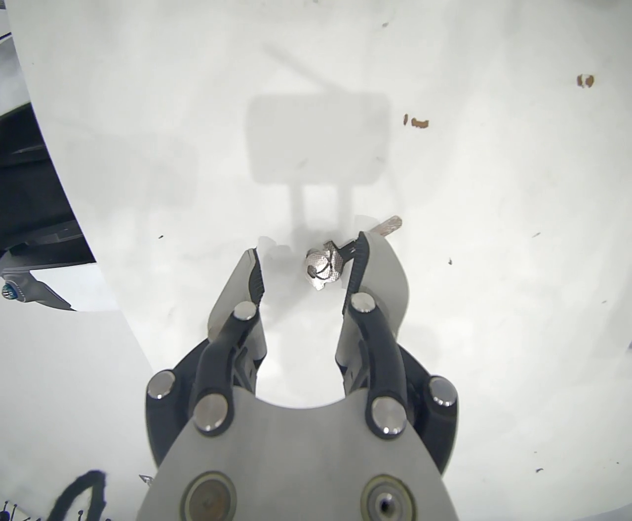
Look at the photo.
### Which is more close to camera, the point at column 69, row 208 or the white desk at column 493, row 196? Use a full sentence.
Weighing the point at column 69, row 208 against the white desk at column 493, row 196 for camera distance, the nearer is the white desk at column 493, row 196.

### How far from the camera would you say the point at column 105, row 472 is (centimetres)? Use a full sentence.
The range from the camera to the point at column 105, row 472 is 178.6 centimetres.

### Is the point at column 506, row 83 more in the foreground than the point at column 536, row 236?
Yep

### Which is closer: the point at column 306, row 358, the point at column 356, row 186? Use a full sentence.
In the comparison between the point at column 306, row 358 and the point at column 356, row 186, the closer to the camera is the point at column 356, row 186.

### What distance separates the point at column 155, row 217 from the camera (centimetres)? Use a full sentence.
By my estimate, the point at column 155, row 217 is 14.2 centimetres from the camera.

